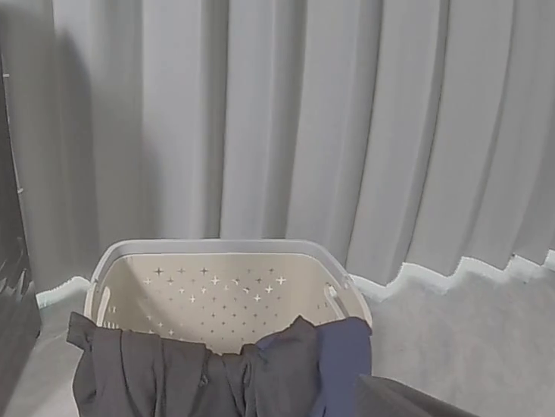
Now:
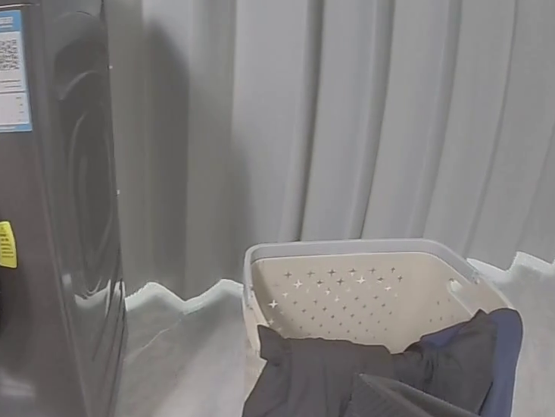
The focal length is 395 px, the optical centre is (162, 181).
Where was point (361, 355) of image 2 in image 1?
[160, 351]
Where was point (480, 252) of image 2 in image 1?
[418, 255]
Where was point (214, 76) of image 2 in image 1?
[119, 81]
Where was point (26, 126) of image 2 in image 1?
out of view
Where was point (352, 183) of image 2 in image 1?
[262, 184]
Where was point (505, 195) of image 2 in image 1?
[442, 198]
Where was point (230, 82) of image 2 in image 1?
[138, 85]
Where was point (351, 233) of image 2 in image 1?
[266, 234]
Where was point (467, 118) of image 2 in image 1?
[392, 118]
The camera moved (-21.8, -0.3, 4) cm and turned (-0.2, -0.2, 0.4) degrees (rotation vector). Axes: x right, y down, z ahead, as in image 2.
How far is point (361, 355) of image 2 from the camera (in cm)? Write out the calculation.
Same point in image 1: (160, 351)
Lens distortion: too large to triangulate
Estimated depth ≈ 39.9 cm
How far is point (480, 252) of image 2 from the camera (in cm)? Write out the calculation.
Same point in image 1: (418, 255)
Lens distortion: too large to triangulate
Estimated depth ≈ 105.5 cm
